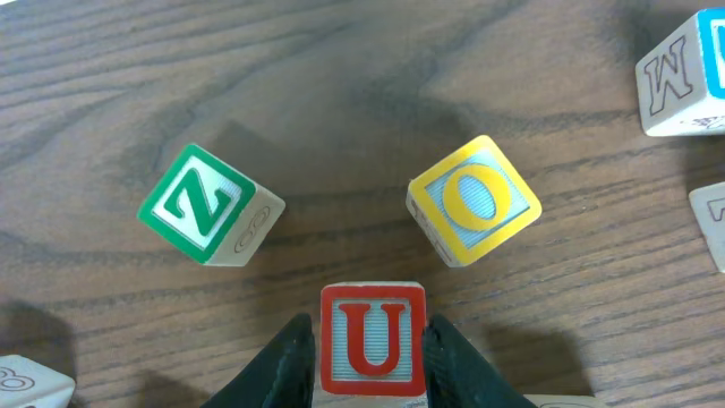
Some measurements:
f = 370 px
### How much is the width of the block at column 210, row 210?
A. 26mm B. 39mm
B

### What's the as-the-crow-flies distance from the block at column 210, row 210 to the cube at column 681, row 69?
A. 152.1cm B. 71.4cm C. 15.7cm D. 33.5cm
C

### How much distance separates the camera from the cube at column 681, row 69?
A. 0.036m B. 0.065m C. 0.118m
C

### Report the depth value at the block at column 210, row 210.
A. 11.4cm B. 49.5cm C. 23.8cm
A

